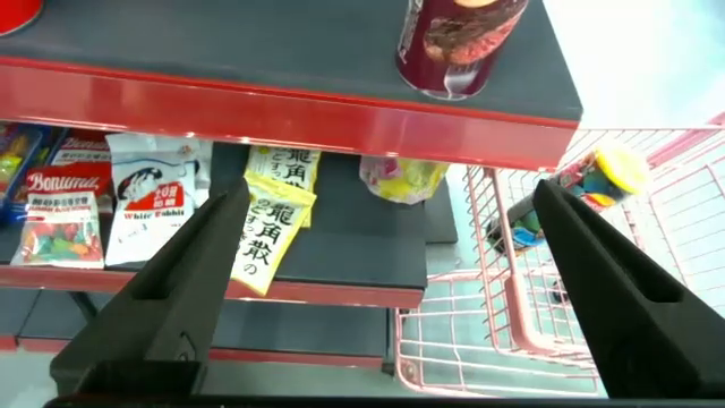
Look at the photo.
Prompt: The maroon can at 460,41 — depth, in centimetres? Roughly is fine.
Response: approx. 21 centimeters

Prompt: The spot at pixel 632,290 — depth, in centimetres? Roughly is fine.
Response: approx. 8 centimeters

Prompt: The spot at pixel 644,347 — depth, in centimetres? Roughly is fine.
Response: approx. 8 centimeters

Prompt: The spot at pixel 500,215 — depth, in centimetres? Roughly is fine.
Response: approx. 46 centimeters

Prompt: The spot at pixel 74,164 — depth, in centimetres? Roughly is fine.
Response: approx. 61 centimeters

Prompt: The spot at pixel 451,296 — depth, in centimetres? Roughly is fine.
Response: approx. 106 centimeters

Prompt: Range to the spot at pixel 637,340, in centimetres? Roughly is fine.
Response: approx. 8 centimeters

